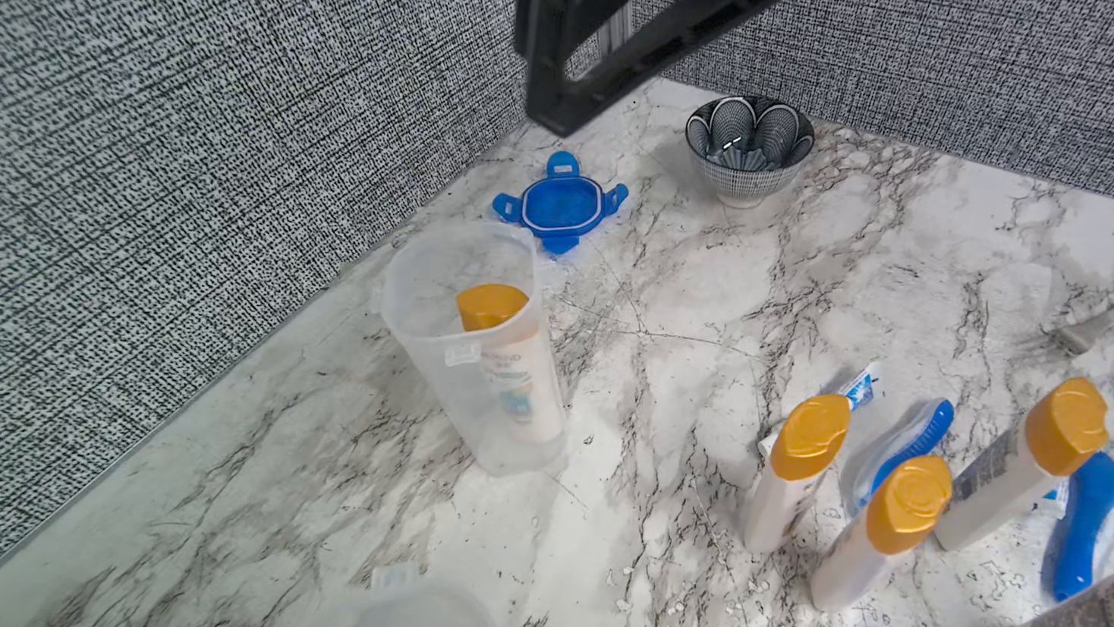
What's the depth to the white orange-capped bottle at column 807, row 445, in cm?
~21.4 cm.
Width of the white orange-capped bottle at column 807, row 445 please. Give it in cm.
~2.6 cm.
